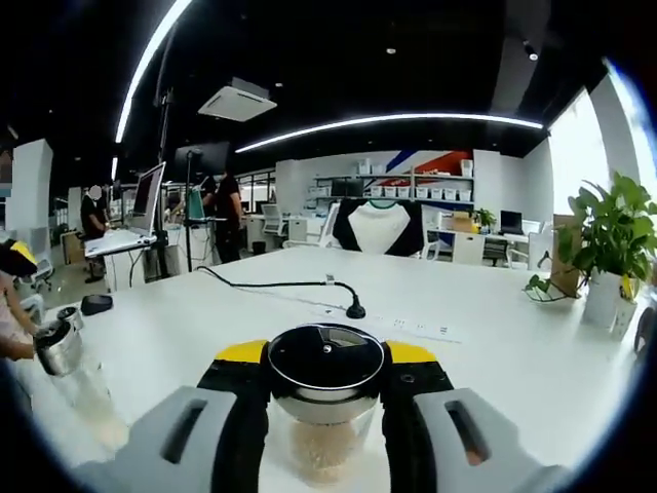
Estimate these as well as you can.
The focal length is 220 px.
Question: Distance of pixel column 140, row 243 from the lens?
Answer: Roughly 0.477 m

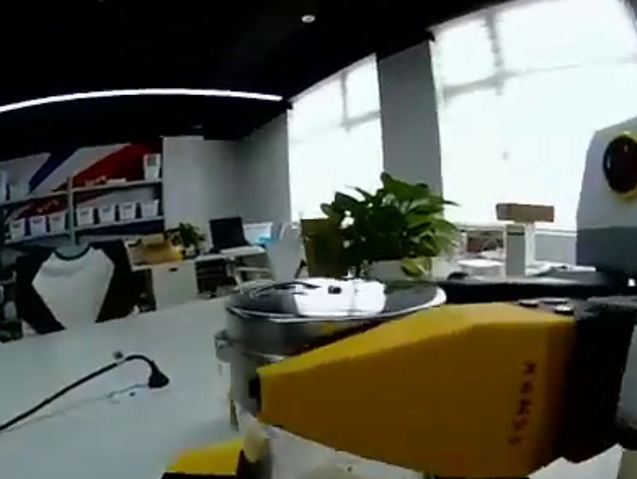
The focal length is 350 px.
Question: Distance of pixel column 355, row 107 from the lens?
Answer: Roughly 3.418 m

